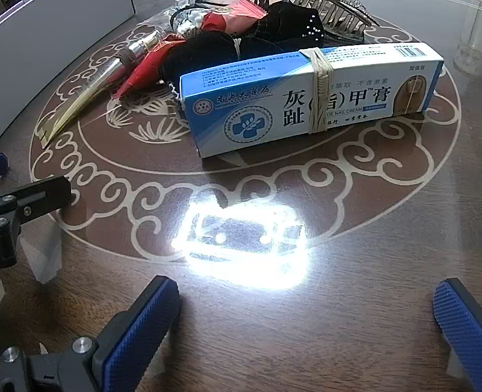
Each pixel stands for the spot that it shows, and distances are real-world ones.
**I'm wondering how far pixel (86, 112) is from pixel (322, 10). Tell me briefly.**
I'd say 0.196 m.

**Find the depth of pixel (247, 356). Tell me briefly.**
I'd estimate 0.094 m.

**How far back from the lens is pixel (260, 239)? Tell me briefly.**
That's 0.119 m.

